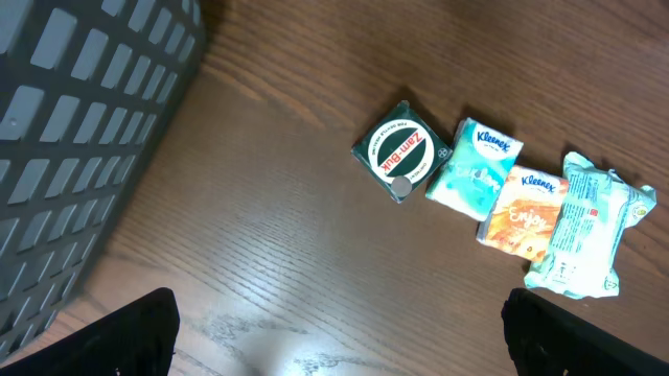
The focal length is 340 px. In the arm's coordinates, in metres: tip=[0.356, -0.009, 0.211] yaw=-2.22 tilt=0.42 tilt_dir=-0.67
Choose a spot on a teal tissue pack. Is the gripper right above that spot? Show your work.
Teal tissue pack: pixel (465, 188)
Spot straight below the gripper: (333, 217)
Offset right in the image ~ 0.109 m
Offset up in the image ~ 0.029 m
Image right, in the arm's axes = (cos(yaw), sin(yaw)) = (cos(-2.22), sin(-2.22)) = (-0.605, -0.797)
Image up, in the arm's axes = (-sin(yaw), cos(yaw)) = (0.797, -0.605)
Move = offset right * image right + offset up * image up = 0.109 * (-0.605, -0.797) + 0.029 * (0.797, -0.605) = (-0.043, -0.104) m
New position = tip + move = (0.356, -0.009) + (-0.043, -0.104) = (0.313, -0.113) m
Distance to move = sqrt((-0.043)**2 + (-0.104)**2) = 0.113 m
Lined up (within 0.02 m)? 0.113 >= 0.02, so no
